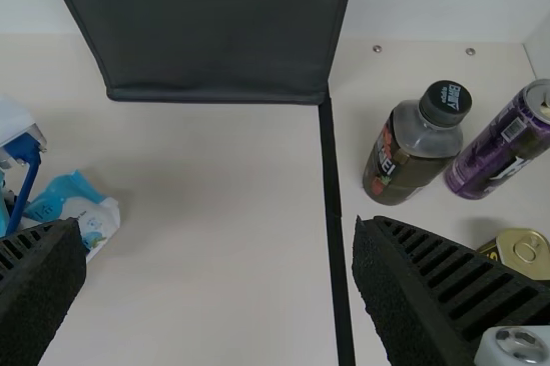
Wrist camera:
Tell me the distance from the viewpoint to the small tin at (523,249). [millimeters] approximately 413 millimeters
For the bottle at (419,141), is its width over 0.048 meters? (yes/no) yes
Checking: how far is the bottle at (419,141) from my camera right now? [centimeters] approximately 36.9 centimeters
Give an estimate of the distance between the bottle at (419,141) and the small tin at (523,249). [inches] approximately 6.9 inches
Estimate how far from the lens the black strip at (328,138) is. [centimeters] approximately 52.3 centimeters
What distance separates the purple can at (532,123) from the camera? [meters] approximately 0.362 meters
